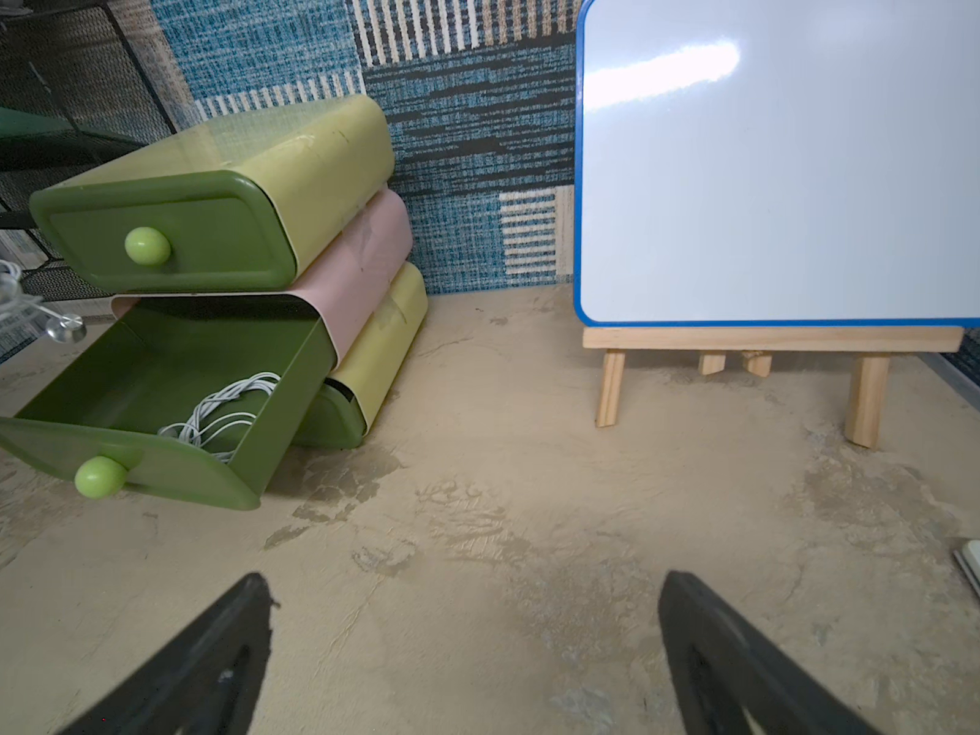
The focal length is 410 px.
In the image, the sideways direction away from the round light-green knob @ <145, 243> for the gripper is right.
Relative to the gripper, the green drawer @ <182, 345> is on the left.
